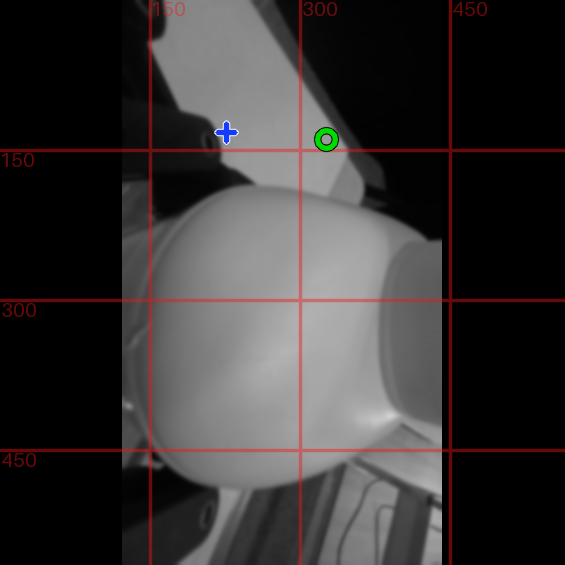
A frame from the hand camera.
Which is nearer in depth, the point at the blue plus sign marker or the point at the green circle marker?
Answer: The point at the blue plus sign marker, I think.
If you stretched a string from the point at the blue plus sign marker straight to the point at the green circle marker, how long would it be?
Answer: It's about 17 cm.
